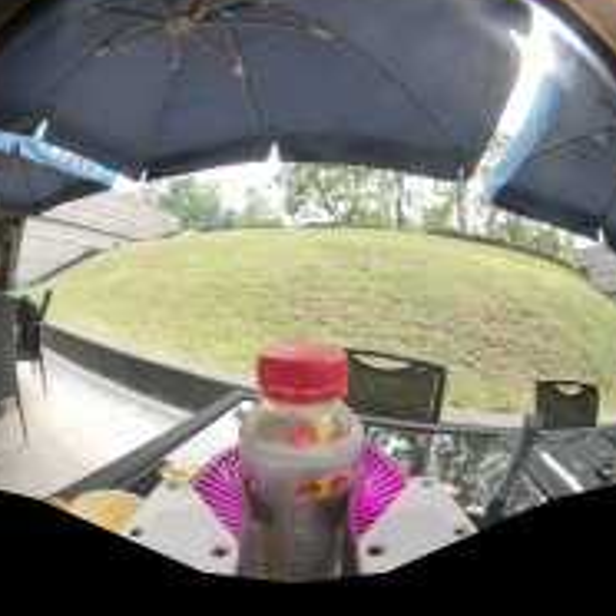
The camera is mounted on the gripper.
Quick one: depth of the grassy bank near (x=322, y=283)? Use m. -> 4.17 metres
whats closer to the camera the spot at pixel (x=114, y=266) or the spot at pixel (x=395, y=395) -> the spot at pixel (x=395, y=395)
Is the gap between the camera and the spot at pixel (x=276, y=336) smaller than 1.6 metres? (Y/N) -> N
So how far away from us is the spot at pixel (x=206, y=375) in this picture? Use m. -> 2.17 metres
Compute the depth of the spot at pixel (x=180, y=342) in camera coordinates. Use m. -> 3.06 metres
